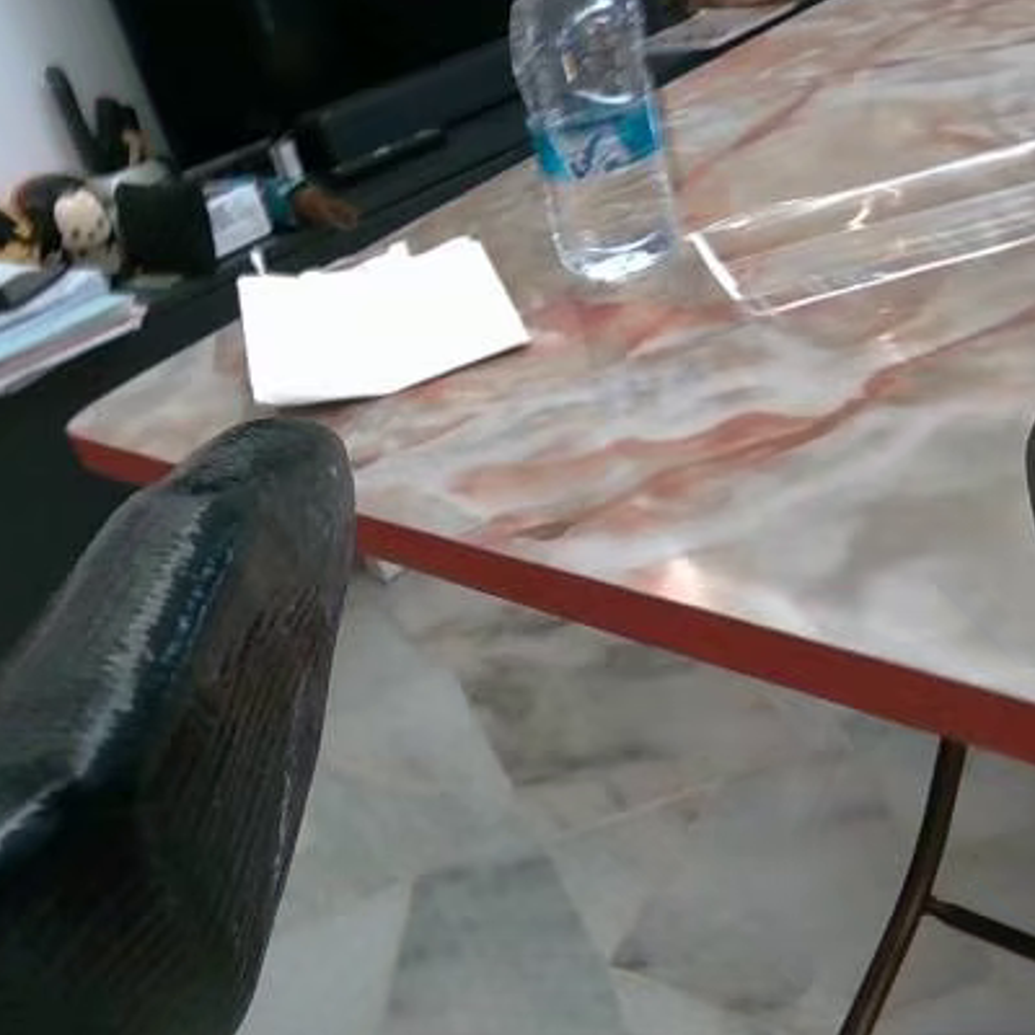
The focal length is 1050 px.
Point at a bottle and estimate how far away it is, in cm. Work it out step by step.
Position in the image: (593, 104)
Opposite edges: (527, 112), (652, 89)
Span in pixels = √((652 - 527)² + (112 - 89)²) = 127 px
True span ≈ 5.3 cm
Distance from the camera = focal length × true span / span in pixels = 1050 × 5.3 / 127 = 43.8 cm
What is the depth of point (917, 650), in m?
0.244
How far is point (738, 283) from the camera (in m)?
0.433
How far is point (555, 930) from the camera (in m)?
1.008
